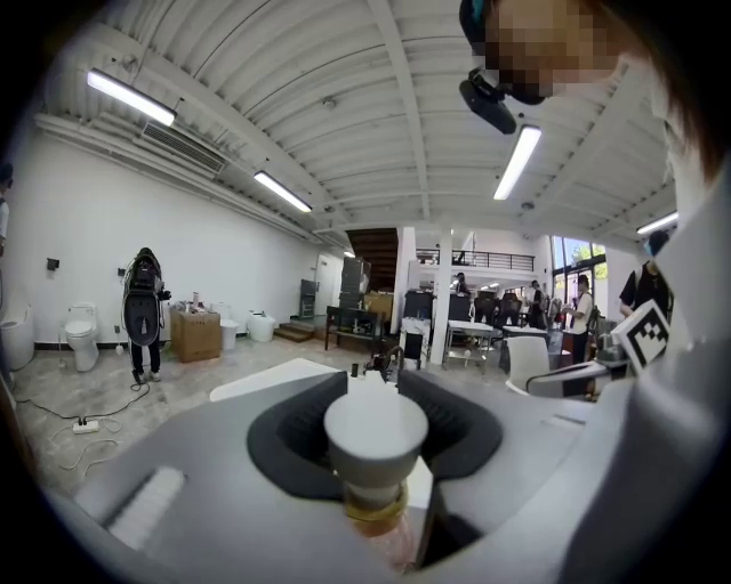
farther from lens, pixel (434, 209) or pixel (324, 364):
Pixel (434, 209)
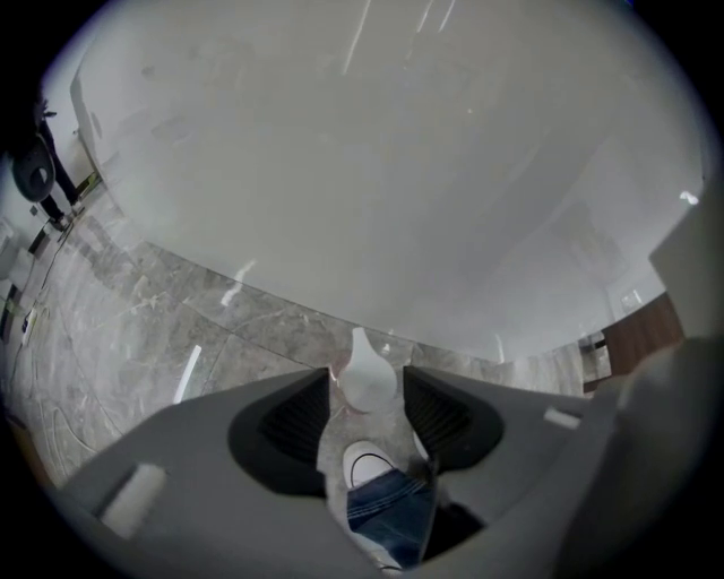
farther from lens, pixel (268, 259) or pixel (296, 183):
Pixel (268, 259)
